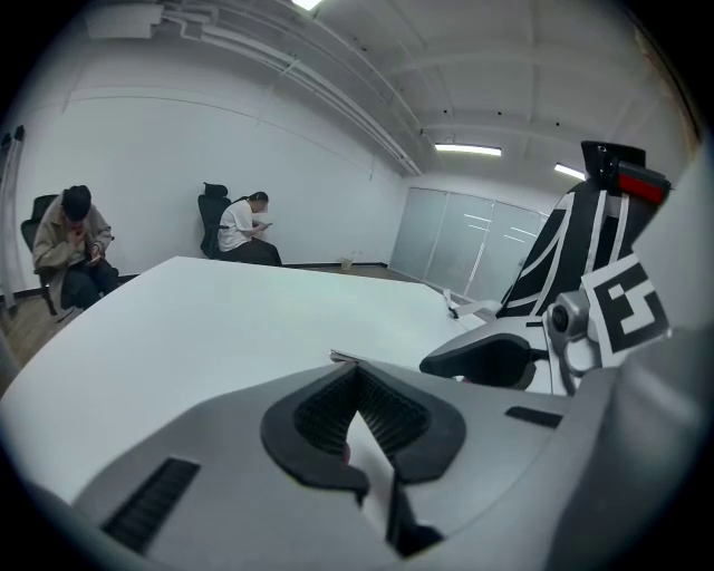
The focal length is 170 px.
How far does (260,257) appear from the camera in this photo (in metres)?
1.60

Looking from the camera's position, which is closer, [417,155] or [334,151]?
[334,151]

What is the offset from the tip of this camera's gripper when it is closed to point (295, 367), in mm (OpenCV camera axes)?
(-83, 53, 80)

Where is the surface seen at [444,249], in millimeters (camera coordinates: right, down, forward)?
(2203, -826, 3825)

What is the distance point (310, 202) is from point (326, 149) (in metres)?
0.94

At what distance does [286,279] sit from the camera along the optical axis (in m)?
0.42

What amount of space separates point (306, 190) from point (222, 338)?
9.166 ft

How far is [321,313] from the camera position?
1.054 feet

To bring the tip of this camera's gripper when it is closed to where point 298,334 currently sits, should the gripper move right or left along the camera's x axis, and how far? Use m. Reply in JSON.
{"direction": "left", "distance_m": 0.097}

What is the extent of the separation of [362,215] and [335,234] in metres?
0.82

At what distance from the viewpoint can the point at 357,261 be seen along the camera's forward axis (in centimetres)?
406.2

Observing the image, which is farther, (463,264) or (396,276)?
(396,276)

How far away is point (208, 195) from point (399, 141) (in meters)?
3.92

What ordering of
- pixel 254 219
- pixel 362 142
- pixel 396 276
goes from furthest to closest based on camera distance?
pixel 396 276 → pixel 362 142 → pixel 254 219

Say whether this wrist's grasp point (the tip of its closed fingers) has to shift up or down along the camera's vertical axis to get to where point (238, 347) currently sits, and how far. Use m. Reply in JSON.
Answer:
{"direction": "down", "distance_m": 0.032}

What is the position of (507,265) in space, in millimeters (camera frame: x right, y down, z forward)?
(3330, -367, 2948)

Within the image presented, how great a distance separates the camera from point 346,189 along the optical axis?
2.98 m

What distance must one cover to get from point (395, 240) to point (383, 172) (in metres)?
1.93

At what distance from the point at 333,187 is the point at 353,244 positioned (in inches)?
52.01

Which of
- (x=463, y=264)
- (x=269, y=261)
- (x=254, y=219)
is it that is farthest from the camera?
(x=463, y=264)

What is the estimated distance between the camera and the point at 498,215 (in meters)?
2.92

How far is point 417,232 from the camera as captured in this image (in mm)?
4220

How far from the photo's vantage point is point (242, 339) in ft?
0.66

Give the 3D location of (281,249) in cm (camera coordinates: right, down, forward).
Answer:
(-117.8, -53.7, 254.8)

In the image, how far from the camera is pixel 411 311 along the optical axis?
1.424 feet

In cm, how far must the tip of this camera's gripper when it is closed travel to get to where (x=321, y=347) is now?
14.5

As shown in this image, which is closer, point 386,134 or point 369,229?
point 386,134
